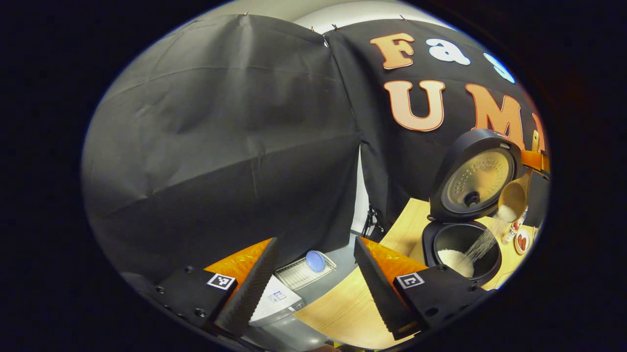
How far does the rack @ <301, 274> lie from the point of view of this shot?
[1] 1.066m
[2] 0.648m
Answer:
[1] 1.066m
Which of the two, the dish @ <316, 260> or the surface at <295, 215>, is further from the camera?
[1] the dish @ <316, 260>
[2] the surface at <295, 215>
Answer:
[1] the dish @ <316, 260>
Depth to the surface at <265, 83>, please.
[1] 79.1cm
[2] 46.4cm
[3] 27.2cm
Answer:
[2] 46.4cm
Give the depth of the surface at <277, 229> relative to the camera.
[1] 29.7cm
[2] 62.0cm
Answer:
[2] 62.0cm
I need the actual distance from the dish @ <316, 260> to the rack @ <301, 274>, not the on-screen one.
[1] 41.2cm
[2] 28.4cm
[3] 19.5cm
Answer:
[3] 19.5cm
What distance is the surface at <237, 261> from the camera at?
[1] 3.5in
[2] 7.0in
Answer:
[1] 3.5in
